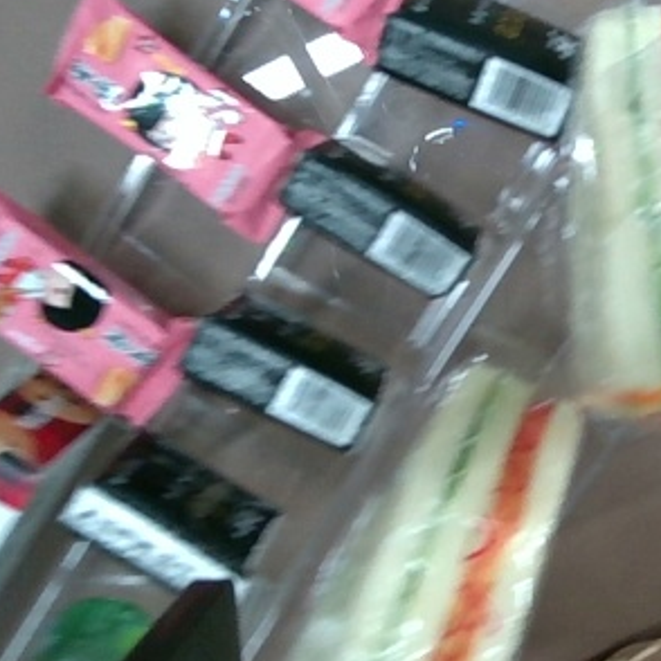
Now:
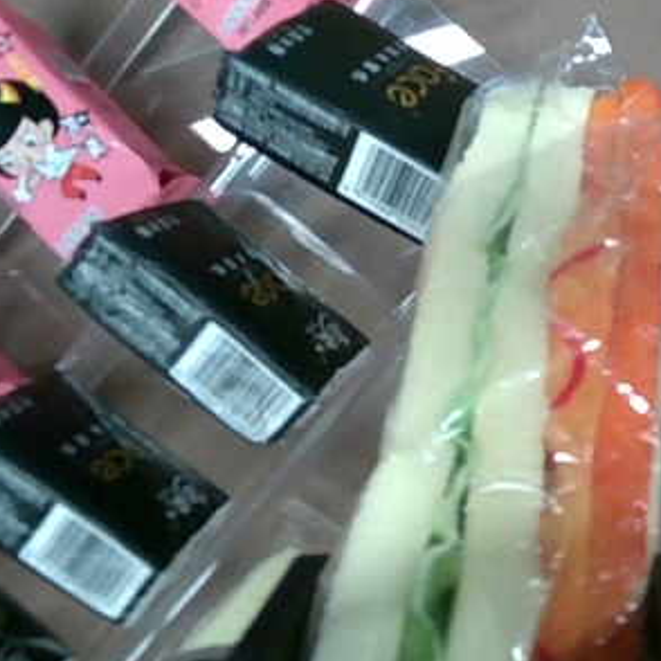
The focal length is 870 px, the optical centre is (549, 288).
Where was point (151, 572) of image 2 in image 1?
[369, 407]
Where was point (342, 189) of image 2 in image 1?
[474, 103]
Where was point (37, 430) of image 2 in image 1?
[258, 323]
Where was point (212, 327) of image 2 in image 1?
[395, 217]
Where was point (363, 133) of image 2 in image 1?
[491, 59]
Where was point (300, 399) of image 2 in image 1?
[464, 259]
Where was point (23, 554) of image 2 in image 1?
[270, 409]
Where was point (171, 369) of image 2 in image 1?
[368, 251]
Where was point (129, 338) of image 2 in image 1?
[336, 233]
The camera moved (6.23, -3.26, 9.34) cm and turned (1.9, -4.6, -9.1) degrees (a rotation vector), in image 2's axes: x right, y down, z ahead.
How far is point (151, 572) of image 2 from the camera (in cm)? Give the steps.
Match in image 1: (369, 407)
Lens distortion: small
Corrected for the turn = (369, 407) rotated by (-1.9, 4.6, 9.1) degrees = (421, 410)
Parallax in x = 421 − 151 = 270 px
Pixels from centre = 421 − 549 = -128 px
Depth = (focal length × move right − pixels from centre × move ahead) ÷ parallax = (870 × 6.23 − (-128) × 9.34) ÷ 270 = (5420.1 − (-1195.52)) ÷ 270 = 6615.62 ÷ 270 = 24.5 cm
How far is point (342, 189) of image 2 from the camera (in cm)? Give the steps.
Match in image 1: (474, 103)
Lens distortion: small
Corrected for the turn = (474, 103) rotated by (-1.9, 4.6, 9.1) degrees = (572, 129)
Parallax in x = 572 − 342 = 230 px
Pixels from centre = 572 − 549 = 23 px
Depth = (focal length × move right − pixels from centre × move ahead) ÷ parallax = (870 × 6.23 − 23 × 9.34) ÷ 230 = (5420.1 − 214.82) ÷ 230 = 5205.28 ÷ 230 = 22.6 cm
